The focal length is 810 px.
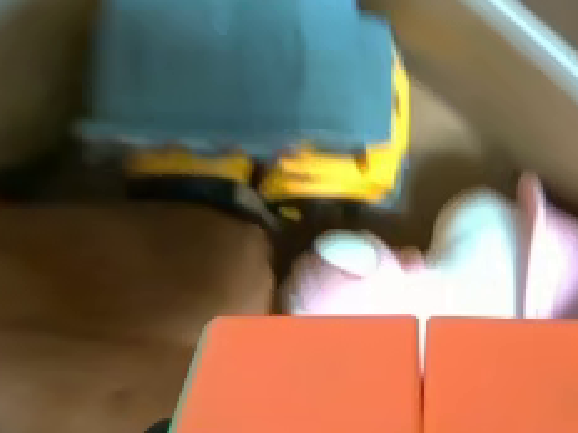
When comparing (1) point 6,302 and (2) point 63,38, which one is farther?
(2) point 63,38

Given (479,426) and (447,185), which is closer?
(479,426)

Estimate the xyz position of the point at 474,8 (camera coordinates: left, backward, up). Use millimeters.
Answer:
(-43, -182, 48)

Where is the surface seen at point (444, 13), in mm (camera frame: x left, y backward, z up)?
(-39, -197, 51)

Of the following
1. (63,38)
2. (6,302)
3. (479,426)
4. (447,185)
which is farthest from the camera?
(447,185)

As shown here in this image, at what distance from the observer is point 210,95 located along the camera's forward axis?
204 millimetres

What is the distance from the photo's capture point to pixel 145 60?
20.4 centimetres

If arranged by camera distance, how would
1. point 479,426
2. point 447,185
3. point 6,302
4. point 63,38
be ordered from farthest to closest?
point 447,185
point 63,38
point 6,302
point 479,426

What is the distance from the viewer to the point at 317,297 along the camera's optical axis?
0.223m

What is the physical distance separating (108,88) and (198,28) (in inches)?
1.03

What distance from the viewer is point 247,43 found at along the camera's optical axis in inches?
8.10

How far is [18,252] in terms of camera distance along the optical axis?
8.01 inches

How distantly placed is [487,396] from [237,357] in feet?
0.088

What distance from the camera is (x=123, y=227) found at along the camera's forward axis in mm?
212

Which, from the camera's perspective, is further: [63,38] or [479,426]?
[63,38]

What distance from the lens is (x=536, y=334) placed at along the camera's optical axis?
0.087 m

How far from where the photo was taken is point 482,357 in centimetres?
8.5

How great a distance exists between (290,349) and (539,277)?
13.8 centimetres

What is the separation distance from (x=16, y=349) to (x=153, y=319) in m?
0.030

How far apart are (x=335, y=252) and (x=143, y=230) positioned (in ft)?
0.168

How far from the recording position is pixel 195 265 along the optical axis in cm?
21.2

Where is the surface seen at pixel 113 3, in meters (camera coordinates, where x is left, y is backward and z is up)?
(0.042, -0.204, 0.052)
